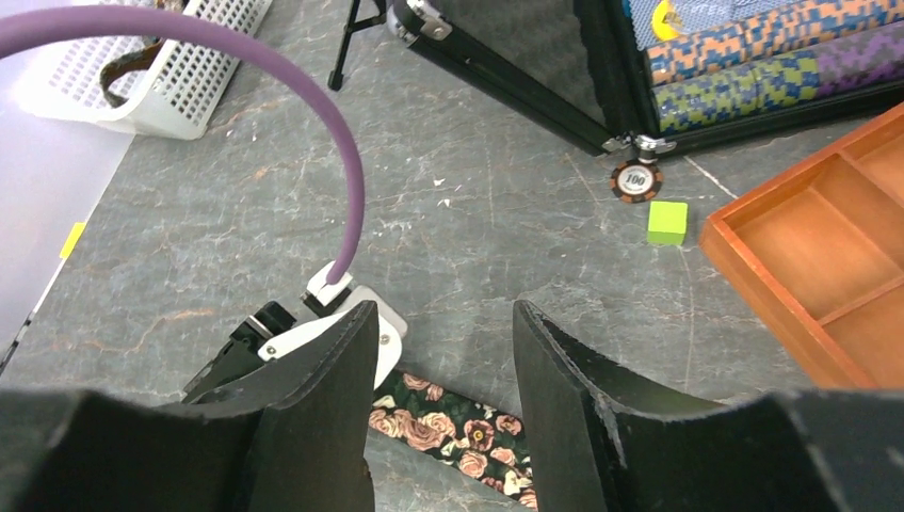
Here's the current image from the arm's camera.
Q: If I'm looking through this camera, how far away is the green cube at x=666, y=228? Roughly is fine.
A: The camera sees the green cube at x=666, y=228 at a depth of 0.34 metres.
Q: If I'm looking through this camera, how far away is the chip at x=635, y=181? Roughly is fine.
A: The camera sees the chip at x=635, y=181 at a depth of 0.38 metres.
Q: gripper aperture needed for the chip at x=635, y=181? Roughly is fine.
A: The width across the chip at x=635, y=181 works out to 0.04 metres.
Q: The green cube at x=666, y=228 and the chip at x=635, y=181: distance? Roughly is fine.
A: The green cube at x=666, y=228 and the chip at x=635, y=181 sit about 0.06 metres from each other.
